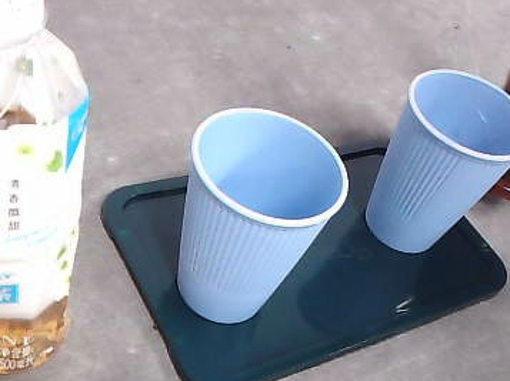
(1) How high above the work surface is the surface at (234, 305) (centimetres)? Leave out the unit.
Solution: 2.6
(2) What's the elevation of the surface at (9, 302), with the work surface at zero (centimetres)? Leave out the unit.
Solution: 6.9
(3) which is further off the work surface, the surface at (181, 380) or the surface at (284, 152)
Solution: surface at (284, 152)
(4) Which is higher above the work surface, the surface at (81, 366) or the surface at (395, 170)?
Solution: surface at (395, 170)
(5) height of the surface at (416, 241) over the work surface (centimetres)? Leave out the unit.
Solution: 1.8
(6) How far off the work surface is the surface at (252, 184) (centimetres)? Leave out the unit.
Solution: 6.3
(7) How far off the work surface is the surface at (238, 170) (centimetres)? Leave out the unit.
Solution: 7.2
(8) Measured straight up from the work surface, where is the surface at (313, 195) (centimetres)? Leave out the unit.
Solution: 8.6
